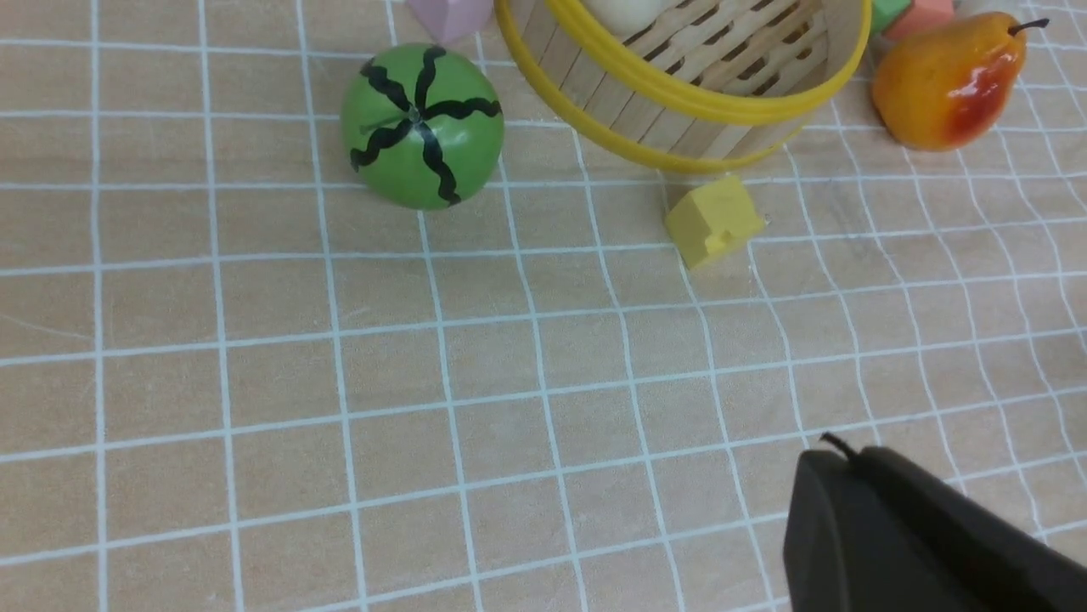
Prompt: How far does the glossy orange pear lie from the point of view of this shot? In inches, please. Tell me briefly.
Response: In this image, the depth of the glossy orange pear is roughly 18.6 in.

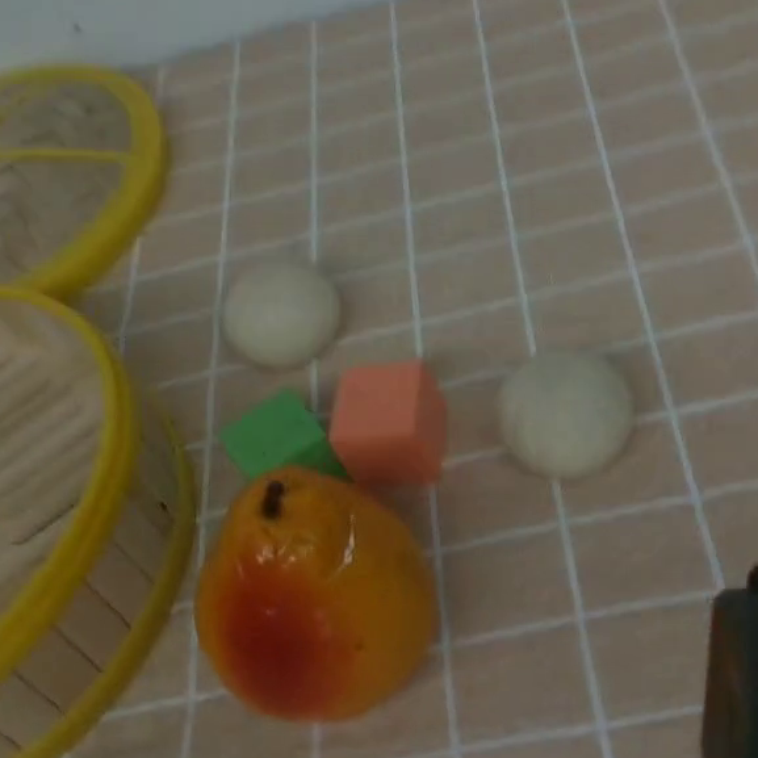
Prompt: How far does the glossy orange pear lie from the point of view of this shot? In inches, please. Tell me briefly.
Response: In this image, the depth of the glossy orange pear is roughly 14.4 in.

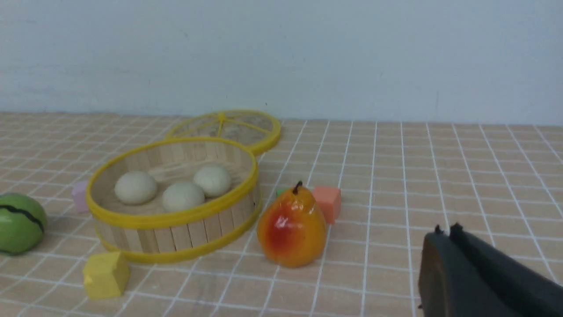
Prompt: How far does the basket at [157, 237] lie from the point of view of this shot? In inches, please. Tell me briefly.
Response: In this image, the depth of the basket at [157, 237] is roughly 18.2 in.

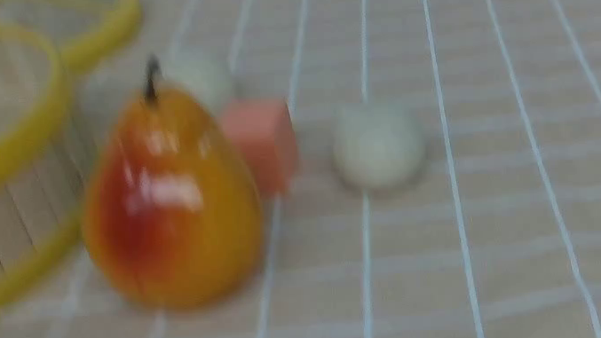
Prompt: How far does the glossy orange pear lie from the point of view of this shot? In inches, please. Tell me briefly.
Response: In this image, the depth of the glossy orange pear is roughly 13.5 in.

